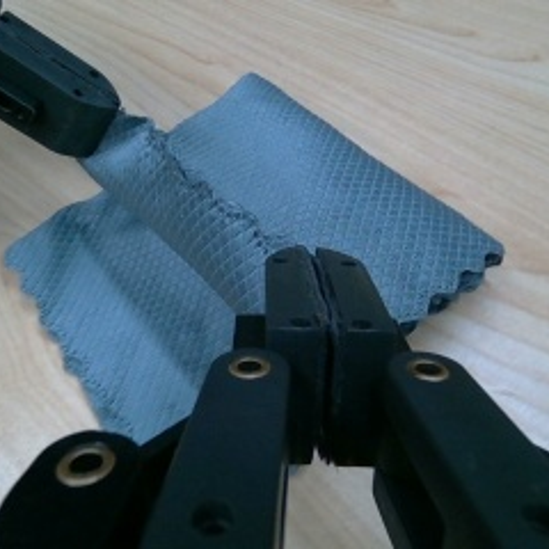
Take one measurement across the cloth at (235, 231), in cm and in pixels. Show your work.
True size ≈ 12.3 cm
Edge pixels: (41, 318), (382, 167)
Size in the image = √((382 − 41)² + (318 − 167)²) = 373 px
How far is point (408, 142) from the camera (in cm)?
20.0
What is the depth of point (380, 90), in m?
0.220
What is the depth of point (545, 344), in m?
0.147
